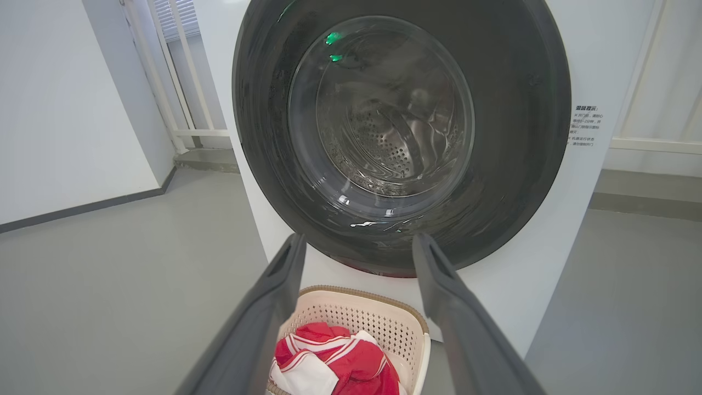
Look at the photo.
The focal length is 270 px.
depth from camera for the white washing machine at (581, 66)
Give it in centimetres. Digits only.
26.7
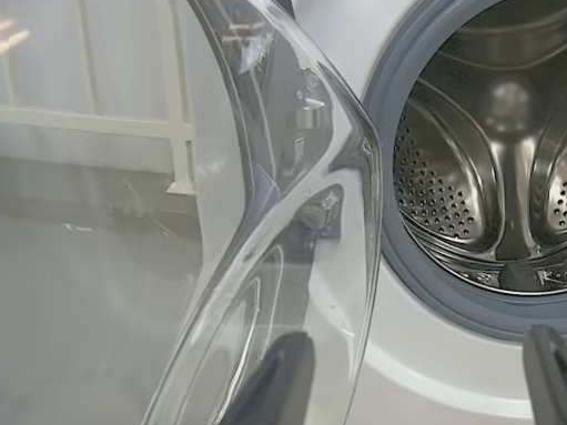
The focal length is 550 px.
depth from camera for the spot at (445, 134)
Give it in centimetres. Digits only.
71.8
